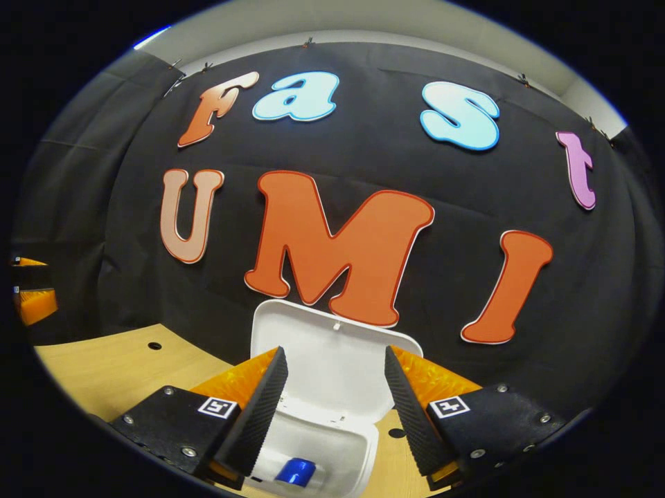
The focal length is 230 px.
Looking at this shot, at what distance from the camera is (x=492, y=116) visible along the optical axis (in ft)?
0.96

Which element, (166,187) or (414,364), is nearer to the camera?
(414,364)

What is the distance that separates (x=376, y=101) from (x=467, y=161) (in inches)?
9.01

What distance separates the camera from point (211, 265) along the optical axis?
0.50 meters

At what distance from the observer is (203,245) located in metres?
0.50

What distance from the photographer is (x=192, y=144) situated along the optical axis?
18.87 inches

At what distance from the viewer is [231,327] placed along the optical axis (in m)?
0.52

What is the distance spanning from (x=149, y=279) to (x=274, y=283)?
23.58 inches

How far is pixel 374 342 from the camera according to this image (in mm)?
200

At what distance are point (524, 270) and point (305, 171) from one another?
0.49 m

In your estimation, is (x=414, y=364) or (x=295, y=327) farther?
(x=295, y=327)

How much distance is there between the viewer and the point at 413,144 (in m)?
0.34

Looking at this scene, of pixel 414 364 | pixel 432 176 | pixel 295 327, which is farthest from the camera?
pixel 432 176

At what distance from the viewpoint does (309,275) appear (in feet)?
1.40

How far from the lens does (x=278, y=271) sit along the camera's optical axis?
44.5 cm

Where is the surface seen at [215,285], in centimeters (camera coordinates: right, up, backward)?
(-30.5, -10.5, -51.1)

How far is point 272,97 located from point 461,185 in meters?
0.49

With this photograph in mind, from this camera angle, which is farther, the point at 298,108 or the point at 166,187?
the point at 166,187

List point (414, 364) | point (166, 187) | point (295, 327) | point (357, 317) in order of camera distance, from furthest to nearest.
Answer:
point (166, 187)
point (357, 317)
point (295, 327)
point (414, 364)

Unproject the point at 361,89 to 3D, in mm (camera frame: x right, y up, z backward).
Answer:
(61, 394, -359)

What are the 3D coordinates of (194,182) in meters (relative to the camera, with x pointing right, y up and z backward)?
(-0.366, 0.202, -0.482)

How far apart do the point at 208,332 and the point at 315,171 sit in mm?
603

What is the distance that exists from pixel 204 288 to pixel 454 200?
0.64 m
